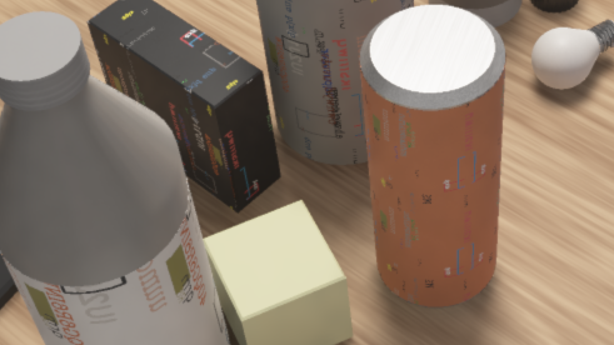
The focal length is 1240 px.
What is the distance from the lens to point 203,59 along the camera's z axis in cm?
54.2

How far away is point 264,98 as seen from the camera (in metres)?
0.55

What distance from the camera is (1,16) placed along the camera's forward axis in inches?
26.88

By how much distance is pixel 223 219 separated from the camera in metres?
0.58

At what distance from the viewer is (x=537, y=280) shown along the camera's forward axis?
0.54 metres

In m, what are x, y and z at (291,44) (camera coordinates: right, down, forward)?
(-0.006, -0.055, 0.531)

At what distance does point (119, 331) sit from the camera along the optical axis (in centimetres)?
43.9

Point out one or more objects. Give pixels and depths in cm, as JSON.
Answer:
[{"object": "bulb", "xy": [572, 53], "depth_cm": 58.8}, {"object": "block", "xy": [279, 288], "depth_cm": 49.3}, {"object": "bottle", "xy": [101, 239], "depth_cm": 40.1}]

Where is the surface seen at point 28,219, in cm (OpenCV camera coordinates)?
(-9.0, 1.5, 40.0)

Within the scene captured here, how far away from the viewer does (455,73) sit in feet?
1.44

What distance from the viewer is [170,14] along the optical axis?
562 mm
